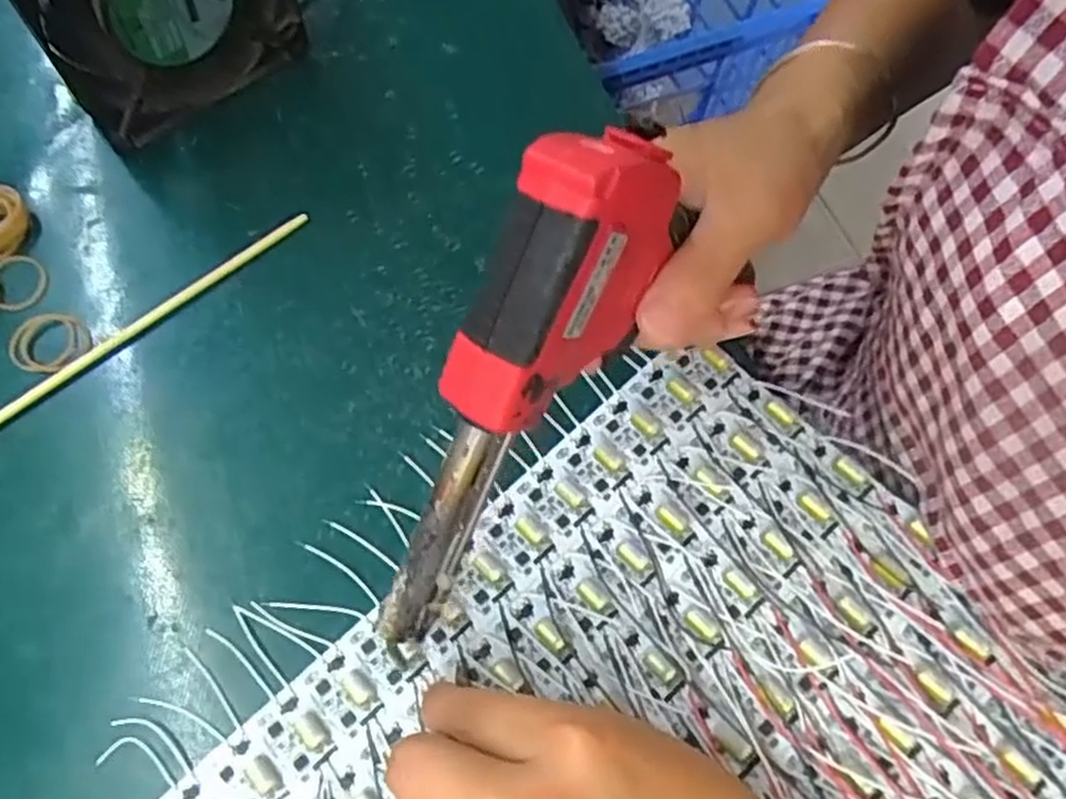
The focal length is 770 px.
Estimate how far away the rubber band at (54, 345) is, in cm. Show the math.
Endpoints: (8, 344), (91, 344)
Actual size ≈ 3.9 cm
Size in pixels = 91 − 8 = 83 px
Distance = focal length × actual size ÷ size in pixels = 770 × 3.9 ÷ 83 = 36.2 cm
